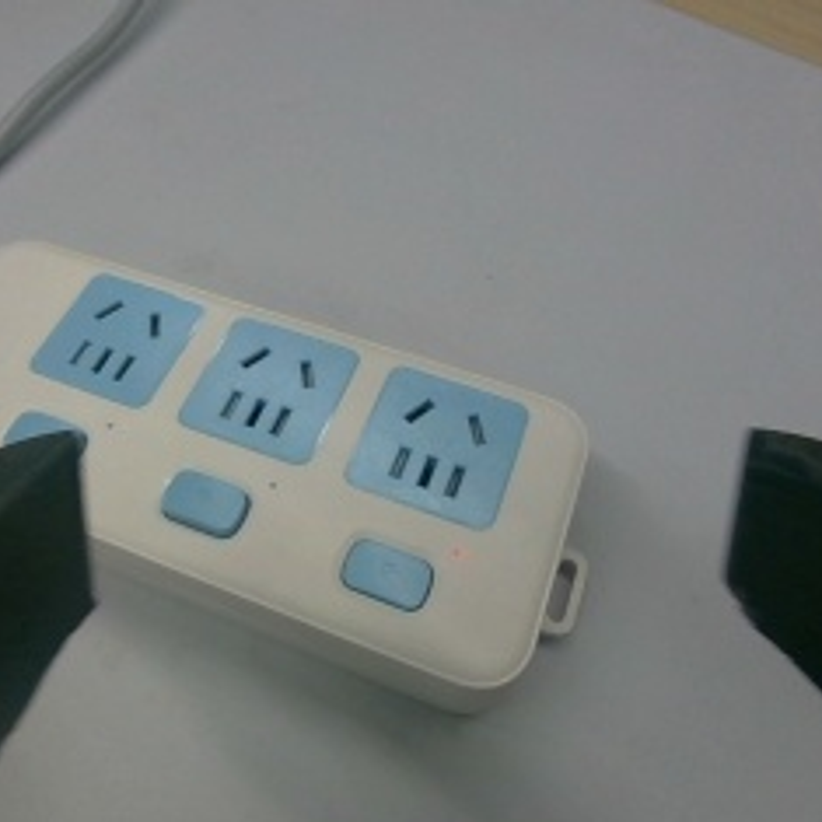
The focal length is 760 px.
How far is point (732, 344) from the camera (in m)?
0.22
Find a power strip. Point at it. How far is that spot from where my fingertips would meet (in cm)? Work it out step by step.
Where the fingertips would meet: pixel (401, 463), depth ~ 11.2 cm
Power strip: pixel (334, 484), depth ~ 16.6 cm
Ahead = object depth - fingertip depth = 16.6 - 11.2 = 5.4 cm
Right of the fingertips ~ -1.0 cm
Down from the fingertips ~ 0.8 cm
Total distance = sqrt(ahead**2 + right**2 + down**2) = sqrt(5.4**2 + (-1.0)**2 + 0.8**2) = 5.5 cm
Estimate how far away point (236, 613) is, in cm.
16.8
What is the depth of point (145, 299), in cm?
19.6
